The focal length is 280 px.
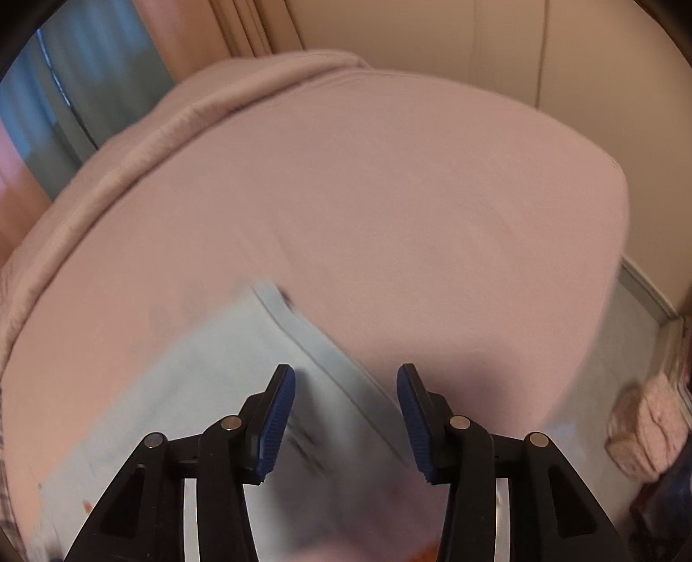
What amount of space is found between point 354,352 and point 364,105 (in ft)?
1.25

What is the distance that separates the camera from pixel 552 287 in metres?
0.15

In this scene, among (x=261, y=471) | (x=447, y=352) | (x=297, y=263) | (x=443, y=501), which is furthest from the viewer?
(x=297, y=263)

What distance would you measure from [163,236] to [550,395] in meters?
0.40

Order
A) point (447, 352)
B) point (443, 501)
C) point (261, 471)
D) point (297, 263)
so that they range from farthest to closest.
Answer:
1. point (297, 263)
2. point (447, 352)
3. point (443, 501)
4. point (261, 471)

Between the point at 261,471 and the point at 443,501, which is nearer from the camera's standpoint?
the point at 261,471

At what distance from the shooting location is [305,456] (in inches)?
4.76

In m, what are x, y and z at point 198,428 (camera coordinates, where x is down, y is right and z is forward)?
(0.085, -0.088, 0.132)

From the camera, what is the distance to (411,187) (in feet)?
0.75

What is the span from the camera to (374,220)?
0.21 metres

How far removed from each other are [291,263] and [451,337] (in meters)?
0.12

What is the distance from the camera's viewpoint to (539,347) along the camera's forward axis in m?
0.13

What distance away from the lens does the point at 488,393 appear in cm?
12.5

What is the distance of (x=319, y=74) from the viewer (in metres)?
0.53

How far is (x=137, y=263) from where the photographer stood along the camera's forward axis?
10.94 inches

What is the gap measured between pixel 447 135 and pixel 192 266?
0.986 ft

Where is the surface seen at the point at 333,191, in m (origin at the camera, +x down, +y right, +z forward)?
(-0.082, -0.012, 0.249)

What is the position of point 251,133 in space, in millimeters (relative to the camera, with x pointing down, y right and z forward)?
(-251, -159, 409)

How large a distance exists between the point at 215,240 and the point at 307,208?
95 millimetres

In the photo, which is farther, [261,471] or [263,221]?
[263,221]

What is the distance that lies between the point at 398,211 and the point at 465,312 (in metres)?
0.10

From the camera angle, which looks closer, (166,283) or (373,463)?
(373,463)

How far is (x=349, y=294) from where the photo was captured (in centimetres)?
18.0
